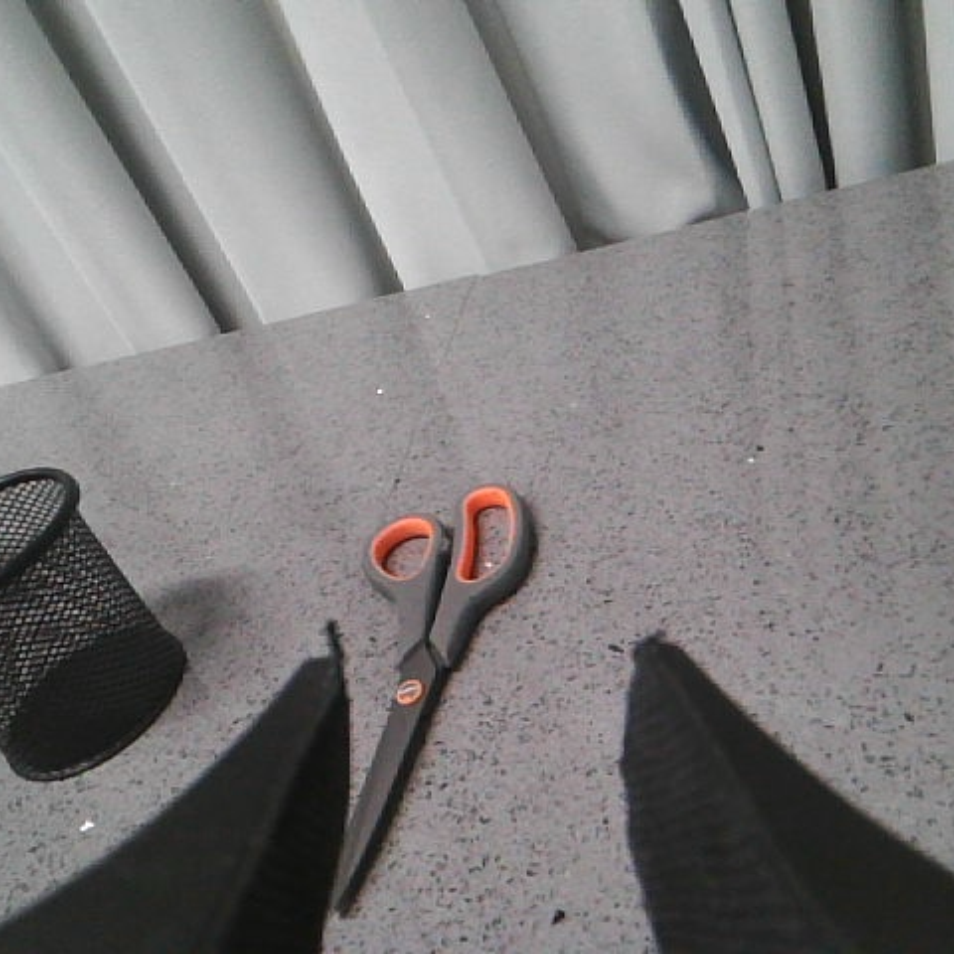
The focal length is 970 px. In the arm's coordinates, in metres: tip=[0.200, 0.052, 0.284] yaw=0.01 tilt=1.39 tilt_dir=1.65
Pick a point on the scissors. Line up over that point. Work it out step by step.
Scissors: pixel (442, 601)
Where the gripper would land: below the image
Gap right in the image: about -0.079 m
Gap up in the image: about 0.222 m
Image right, in the arm's axes = (cos(yaw), sin(yaw)) = (cos(0.01), sin(0.01)) = (1.000, 0.010)
Image up, in the arm's axes = (-sin(yaw), cos(yaw)) = (-0.010, 1.000)
Move = gap right * image right + gap up * image up = -0.079 * (1.000, 0.010) + 0.222 * (-0.010, 1.000) = (-0.081, 0.221) m
New position = tip + move = (0.200, 0.052) + (-0.081, 0.221) = (0.119, 0.273) m
Distance to move = sqrt((-0.081)^2 + 0.221^2) = 0.235 m
Lined up already (within 0.02 m)? 0.235 >= 0.02, so no
